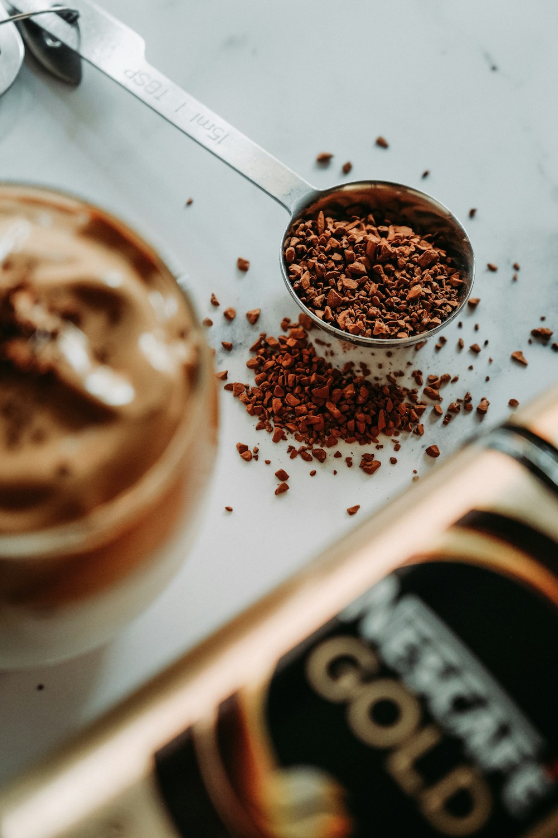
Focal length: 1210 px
The spoon bowl near (400,214) has a width of 1.7 inches.
End to end, the pile of coffee granule near (322,395) spans about 1.7 inches.
The estimated length of the scattered coffee granule in spoon near (371,274) is 1.6 inches.
